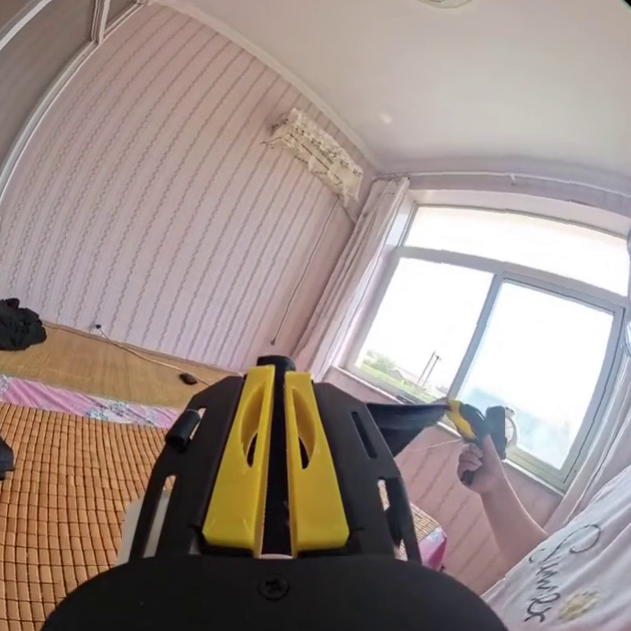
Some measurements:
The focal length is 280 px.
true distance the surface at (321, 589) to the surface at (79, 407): 1.23 m
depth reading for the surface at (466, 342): 2.23 m
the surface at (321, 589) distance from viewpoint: 0.04 m
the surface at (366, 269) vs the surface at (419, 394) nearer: The surface at (419, 394)
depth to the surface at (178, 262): 2.04 m
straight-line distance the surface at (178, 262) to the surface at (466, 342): 2.44 m
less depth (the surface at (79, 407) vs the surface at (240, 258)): The surface at (79, 407)
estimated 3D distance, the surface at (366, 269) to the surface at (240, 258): 1.26 m
